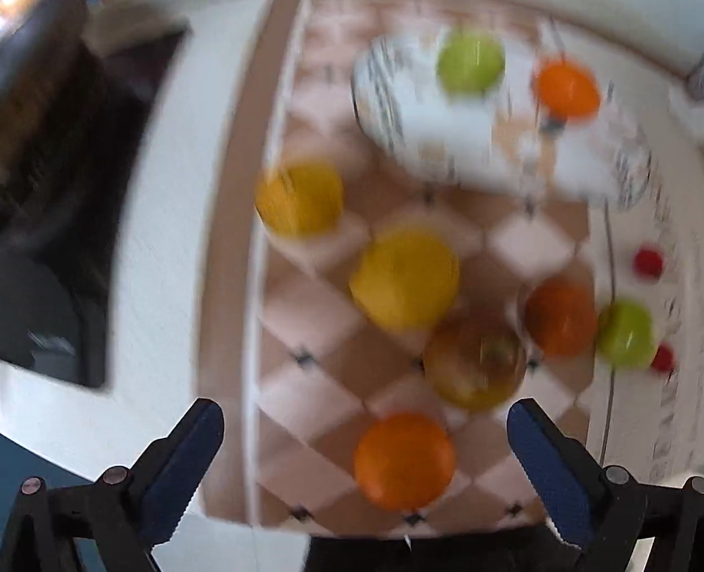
The nearer to the camera, of the orange @ (566,88) and the brownish apple @ (474,361), is the brownish apple.
The green apple @ (470,60) has a depth from the camera of 8 in.
Of point (567,494) and point (586,436), the more distant from the viewpoint is point (586,436).
The camera's distance to the patterned white plate @ (420,139) comes out to 10 in.
Judging by eye, point (510,133) is 10 in from the camera.
Measured point to point, the brownish apple @ (474,361) and the patterned white plate @ (420,139) are 7 in apart.
From the green apple @ (470,60) to the orange @ (566,88) it is 3 in.
